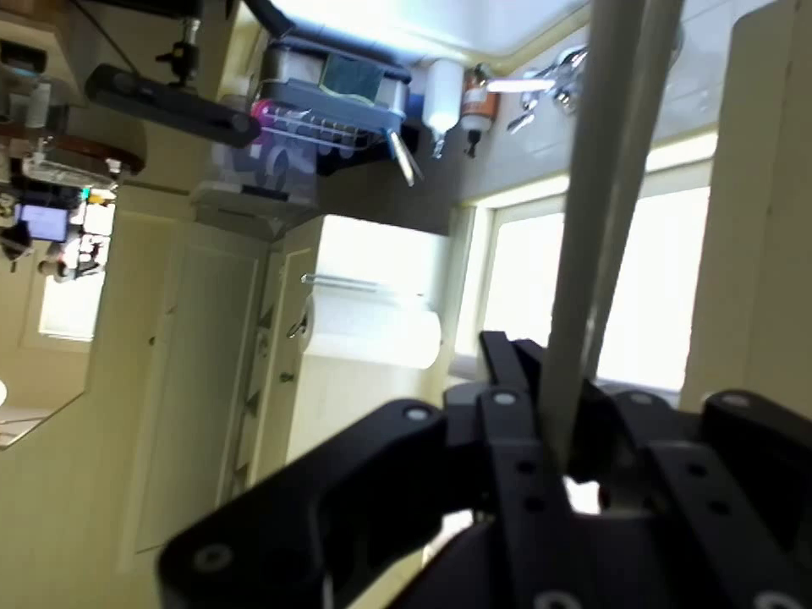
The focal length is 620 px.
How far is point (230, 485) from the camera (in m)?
2.201
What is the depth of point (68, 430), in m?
1.954
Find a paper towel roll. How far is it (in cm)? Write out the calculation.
Position in the image: (362, 326)
Edge pixels: (303, 319), (440, 336)
Size in pixels = sqrt((440 - 303)^2 + (336 - 319)^2) = 138 px
Physical size ≈ 31.3 cm
Depth = focal length * physical size / size in pixels = 620 * 31.3 / 138 = 140.6 cm
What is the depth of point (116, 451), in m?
2.002
